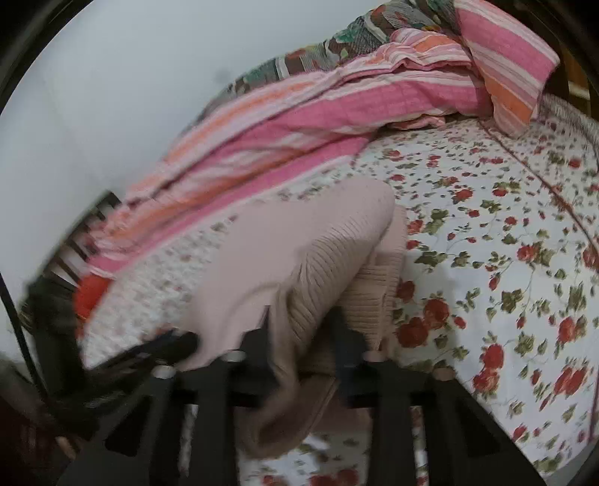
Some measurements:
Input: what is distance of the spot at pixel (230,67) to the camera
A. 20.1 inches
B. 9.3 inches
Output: A
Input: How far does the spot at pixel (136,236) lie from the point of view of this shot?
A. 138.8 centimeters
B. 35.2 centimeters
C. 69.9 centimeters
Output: C
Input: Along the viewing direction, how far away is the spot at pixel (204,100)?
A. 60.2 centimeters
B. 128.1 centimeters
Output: A
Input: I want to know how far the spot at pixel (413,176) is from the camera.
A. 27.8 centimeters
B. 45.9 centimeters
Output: A
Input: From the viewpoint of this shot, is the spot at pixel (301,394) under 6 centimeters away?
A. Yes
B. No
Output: B
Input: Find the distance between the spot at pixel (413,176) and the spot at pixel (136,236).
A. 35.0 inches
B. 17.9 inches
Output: A
